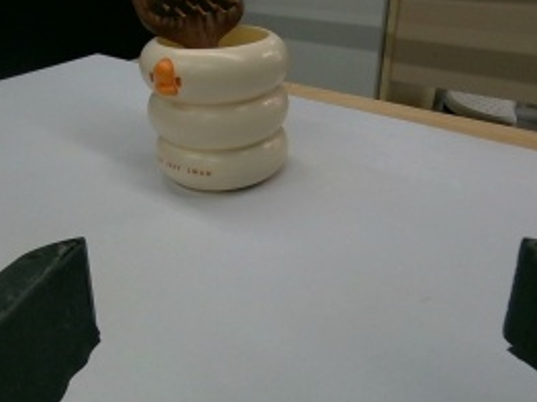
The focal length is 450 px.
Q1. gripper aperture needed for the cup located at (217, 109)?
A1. 9.7 centimetres.

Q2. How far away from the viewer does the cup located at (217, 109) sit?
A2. 28.9 centimetres.

